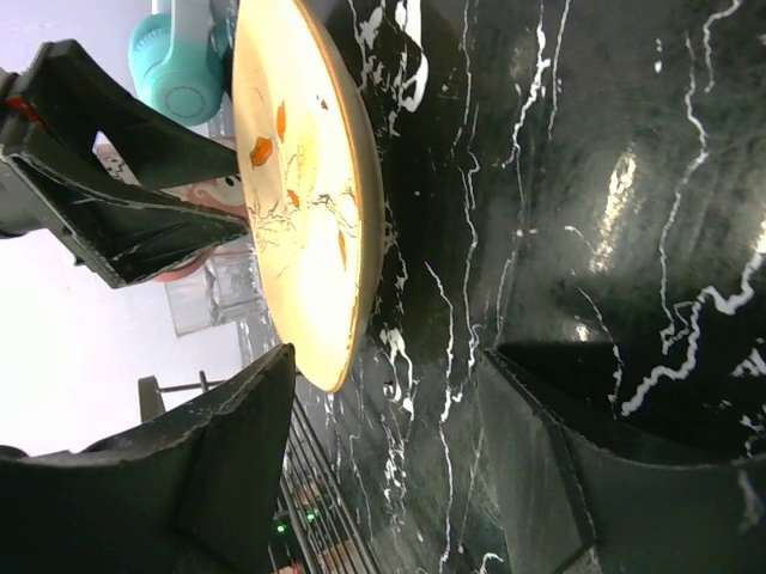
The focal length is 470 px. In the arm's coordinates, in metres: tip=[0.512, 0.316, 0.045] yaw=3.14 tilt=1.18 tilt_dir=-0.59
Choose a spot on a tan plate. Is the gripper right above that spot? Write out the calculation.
Tan plate: pixel (306, 152)
Spot straight below the gripper: (463, 334)
Offset right in the image ~ -0.123 m
Offset up in the image ~ 0.057 m
Image right, in the arm's axes = (cos(yaw), sin(yaw)) = (cos(3.14), sin(3.14)) = (-1.000, 0.002)
Image up, in the arm's axes = (-sin(yaw), cos(yaw)) = (-0.002, -1.000)
Move = offset right * image right + offset up * image up = -0.123 * (-1.000, 0.002) + 0.057 * (-0.002, -1.000) = (0.123, -0.057) m
Target = tip + move = (0.512, 0.316) + (0.123, -0.057) = (0.635, 0.259) m
Distance to move = sqrt(0.123**2 + (-0.057)**2) = 0.136 m
Lined up (within 0.02 m)? 0.136 >= 0.02, so no
